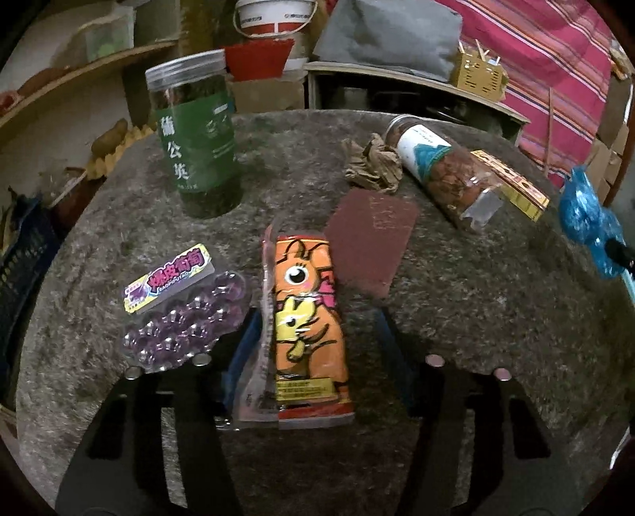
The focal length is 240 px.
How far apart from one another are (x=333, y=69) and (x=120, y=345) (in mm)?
772

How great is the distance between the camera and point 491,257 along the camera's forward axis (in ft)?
0.524

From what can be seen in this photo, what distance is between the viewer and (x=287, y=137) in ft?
0.918

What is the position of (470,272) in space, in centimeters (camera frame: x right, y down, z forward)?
(10.9, 1.4, 15.1)

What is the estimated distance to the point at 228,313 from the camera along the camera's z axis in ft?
0.398

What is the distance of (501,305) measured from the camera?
132 millimetres

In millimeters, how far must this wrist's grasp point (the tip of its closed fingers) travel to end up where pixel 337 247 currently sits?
46

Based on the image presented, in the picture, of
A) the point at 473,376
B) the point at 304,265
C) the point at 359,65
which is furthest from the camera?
the point at 359,65

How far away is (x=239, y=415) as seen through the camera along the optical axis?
0.088 meters

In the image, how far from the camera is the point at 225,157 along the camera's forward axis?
16.3 cm

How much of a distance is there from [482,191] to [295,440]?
196 mm

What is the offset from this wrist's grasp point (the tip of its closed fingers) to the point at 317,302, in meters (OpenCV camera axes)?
(0.000, -0.012, -0.019)

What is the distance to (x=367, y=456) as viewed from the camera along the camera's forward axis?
0.264 feet

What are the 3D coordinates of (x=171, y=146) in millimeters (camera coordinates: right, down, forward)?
(-102, -74, 137)

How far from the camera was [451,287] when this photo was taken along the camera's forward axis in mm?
143

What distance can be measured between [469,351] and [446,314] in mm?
28

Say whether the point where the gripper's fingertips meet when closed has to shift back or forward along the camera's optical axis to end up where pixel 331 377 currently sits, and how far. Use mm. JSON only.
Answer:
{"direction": "back", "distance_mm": 38}

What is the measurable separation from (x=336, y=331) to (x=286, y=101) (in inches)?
24.28

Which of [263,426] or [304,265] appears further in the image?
[304,265]

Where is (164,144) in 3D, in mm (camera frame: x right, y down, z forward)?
(-109, -77, 138)

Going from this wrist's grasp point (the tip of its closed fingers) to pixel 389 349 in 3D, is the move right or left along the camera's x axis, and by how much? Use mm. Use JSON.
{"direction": "right", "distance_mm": 30}

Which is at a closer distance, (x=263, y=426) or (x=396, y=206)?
(x=263, y=426)

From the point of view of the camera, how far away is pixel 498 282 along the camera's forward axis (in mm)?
144

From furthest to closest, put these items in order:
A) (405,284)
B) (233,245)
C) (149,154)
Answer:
(149,154) → (233,245) → (405,284)

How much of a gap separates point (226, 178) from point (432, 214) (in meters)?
0.171

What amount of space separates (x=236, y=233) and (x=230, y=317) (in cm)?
7.3
